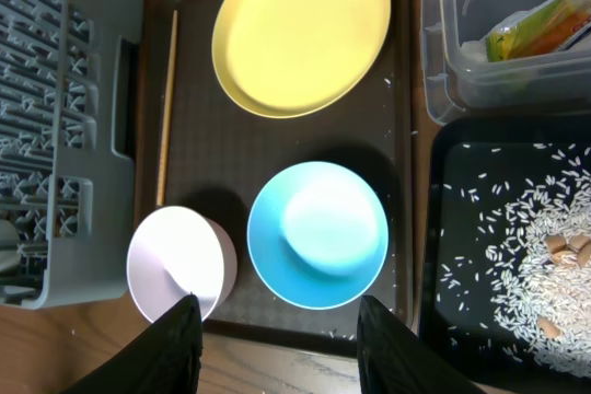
Alignment to the yellow plate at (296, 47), two components please: lateral and vertical. Tell me briefly.
Answer:
1.9 cm right and 5.8 cm up, then it's aligned.
How far apart are the fingertips and the black tray at (522, 162)? Tell me briefly.
Answer:
Estimated at 27.1 cm.
Would moving the gripper 73 cm in its pointing direction leave it still before the yellow plate?
Answer:
no
